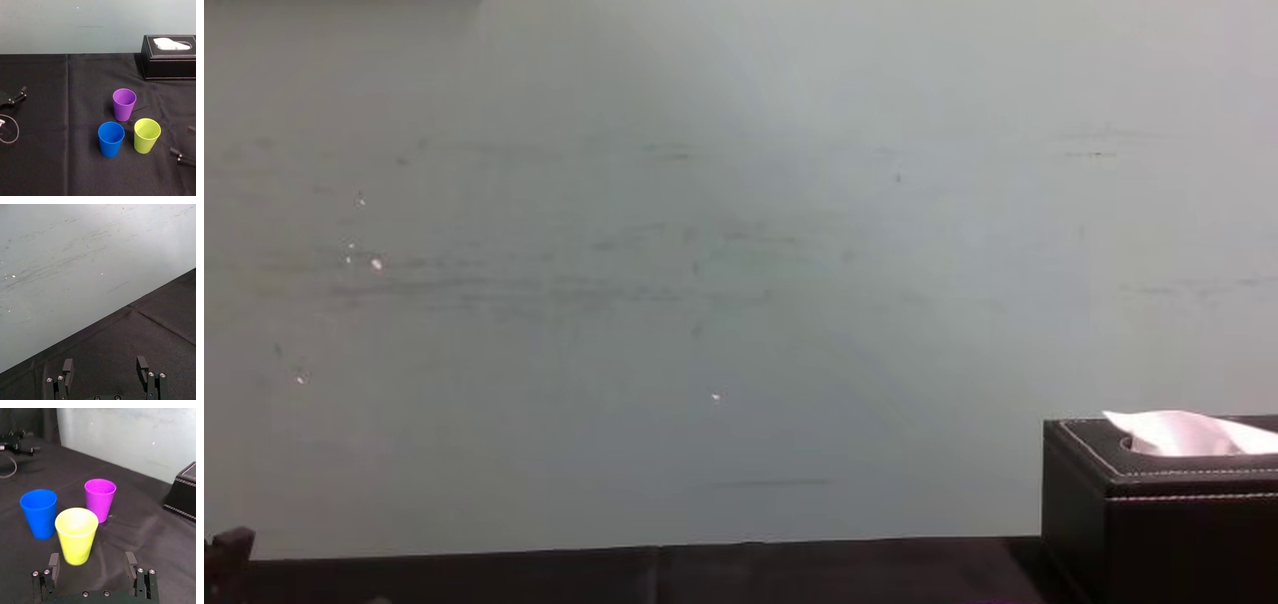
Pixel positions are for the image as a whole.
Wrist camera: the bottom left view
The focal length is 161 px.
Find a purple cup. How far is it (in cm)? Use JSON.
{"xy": [100, 498], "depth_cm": 30.7}
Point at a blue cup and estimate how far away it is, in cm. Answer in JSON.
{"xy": [39, 513], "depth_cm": 26.6}
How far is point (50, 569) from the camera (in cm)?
15.6
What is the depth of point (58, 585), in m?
0.245
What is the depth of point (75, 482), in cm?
50.9
